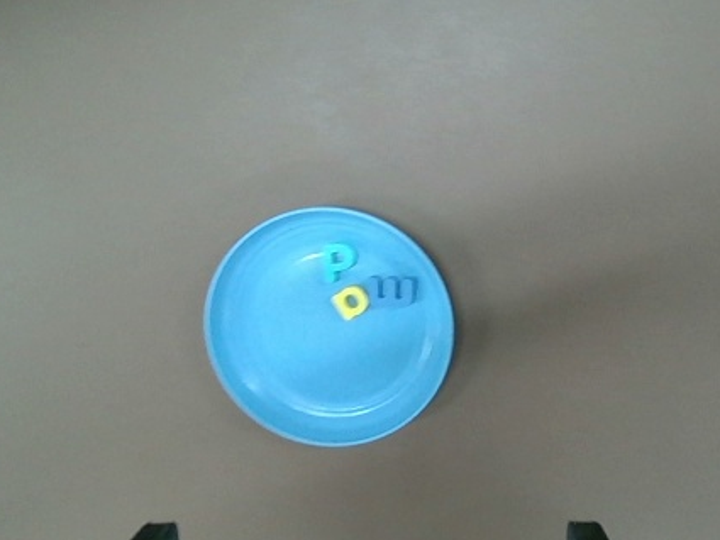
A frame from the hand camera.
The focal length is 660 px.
The blue plate near (295, 374) right of the gripper?
no
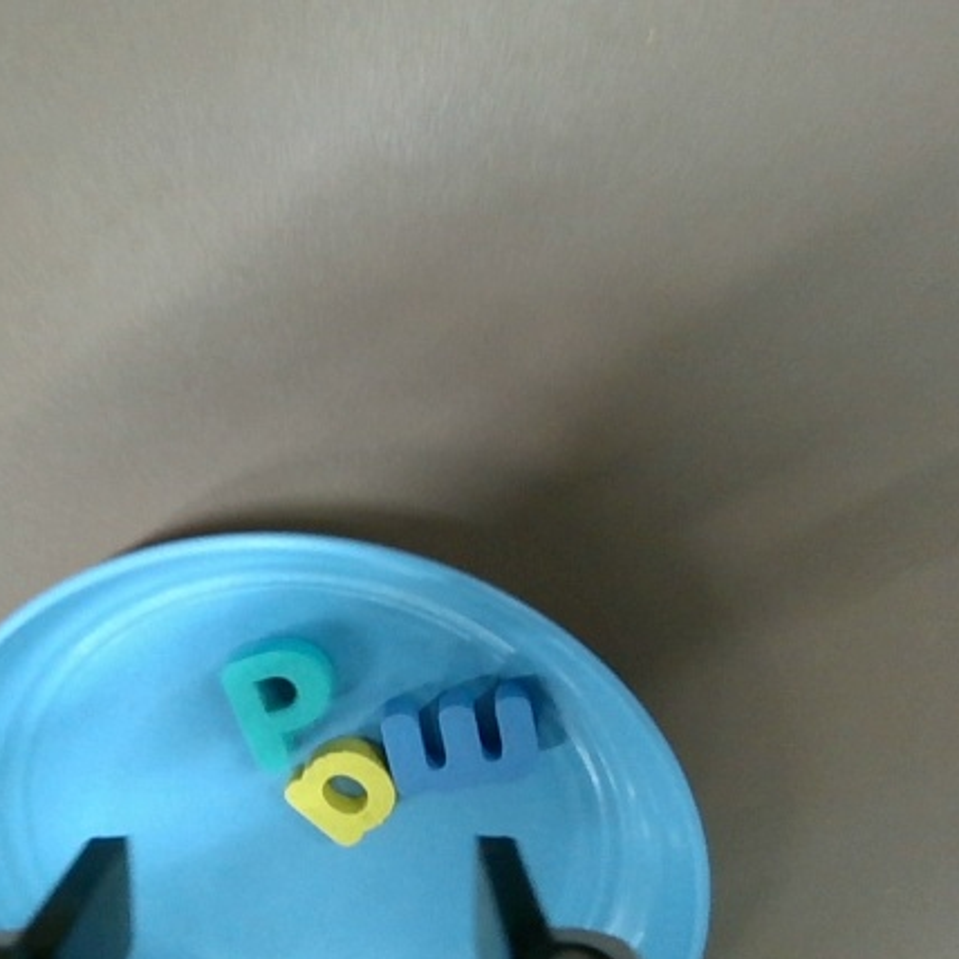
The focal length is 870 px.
The blue plate near (79, 738) right of the gripper?
no
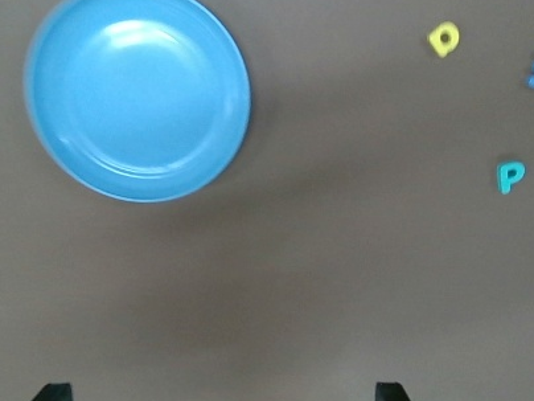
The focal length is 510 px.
The blue plate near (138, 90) right of the gripper?
no
